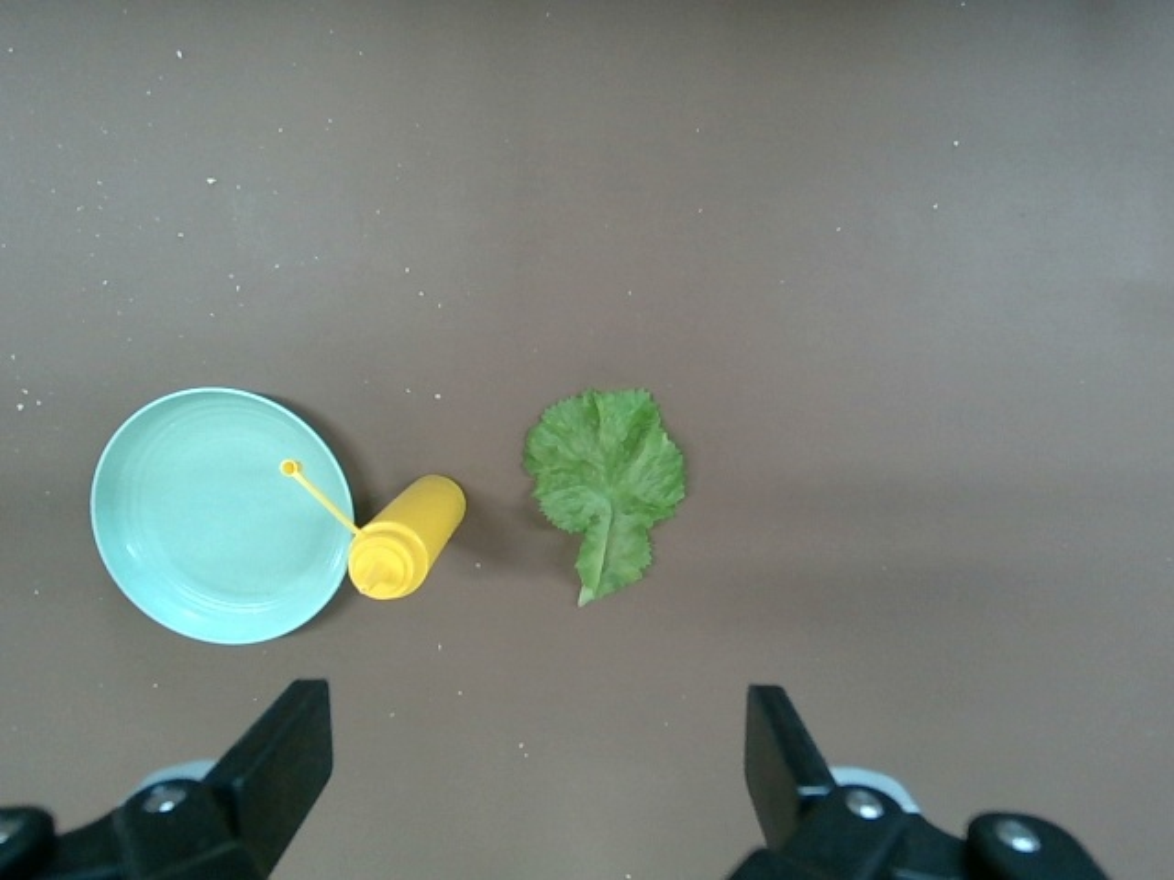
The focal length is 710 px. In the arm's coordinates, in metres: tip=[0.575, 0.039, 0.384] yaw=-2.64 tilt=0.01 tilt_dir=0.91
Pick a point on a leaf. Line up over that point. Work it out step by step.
Leaf: at (606, 466)
Going straight down, the gripper lands at: (578, 462)
Error right in the picture ~ 0.021 m
Error up in the picture ~ -0.003 m
Picture right, in the arm's axes = (cos(yaw), sin(yaw)) = (cos(-2.64), sin(-2.64)) = (-0.877, -0.481)
Picture up, in the arm's axes = (-sin(yaw), cos(yaw)) = (0.481, -0.877)
Move = error right * picture right + error up * picture up = 0.021 * (-0.877, -0.481) + (-0.003) * (0.481, -0.877) = (-0.020, -0.007) m
New position = tip + move = (0.575, 0.039) + (-0.020, -0.007) = (0.555, 0.032) m
Length of the move = sqrt((-0.020)**2 + (-0.007)**2) = 0.021 m
Lined up to begin with (within 0.02 m)? 0.021 >= 0.02, so no
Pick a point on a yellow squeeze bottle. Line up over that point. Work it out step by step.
Yellow squeeze bottle: at (397, 549)
Going straight down, the gripper lands at: (578, 462)
Error right in the picture ~ -0.100 m
Error up in the picture ~ -0.028 m
Picture right, in the arm's axes = (cos(yaw), sin(yaw)) = (cos(-2.64), sin(-2.64)) = (-0.877, -0.481)
Picture up, in the arm's axes = (-sin(yaw), cos(yaw)) = (0.481, -0.877)
Move = error right * picture right + error up * picture up = -0.100 * (-0.877, -0.481) + (-0.028) * (0.481, -0.877) = (0.074, 0.073) m
New position = tip + move = (0.575, 0.039) + (0.074, 0.073) = (0.649, 0.112) m
Length of the move = sqrt(0.074**2 + 0.073**2) = 0.104 m
Lined up to begin with (within 0.02 m)? 0.104 >= 0.02, so no
